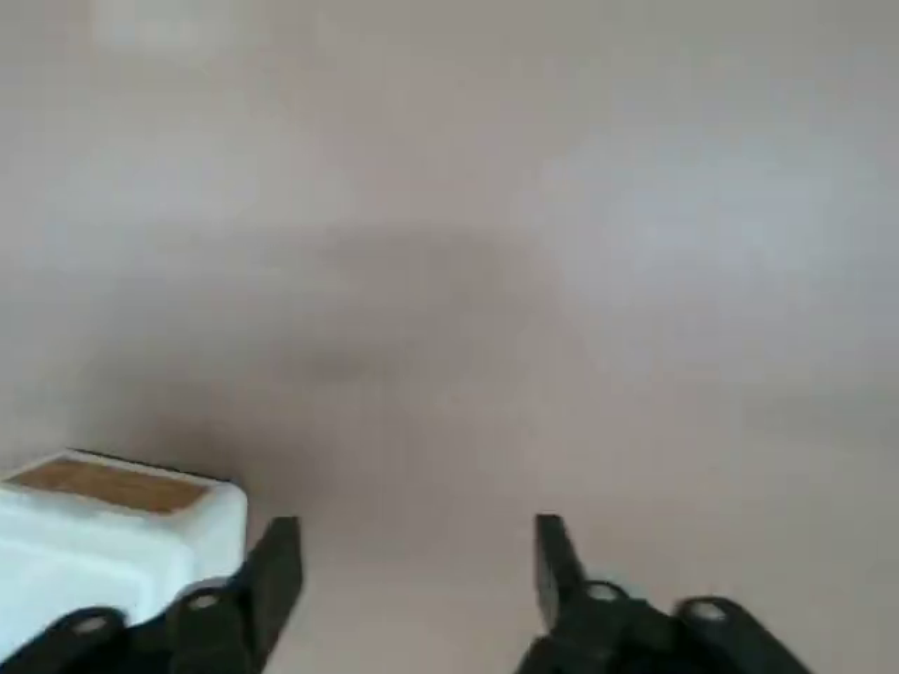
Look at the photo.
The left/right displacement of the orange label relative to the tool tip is 29 centimetres to the left.
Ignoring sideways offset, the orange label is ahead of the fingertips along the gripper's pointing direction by 31 centimetres.
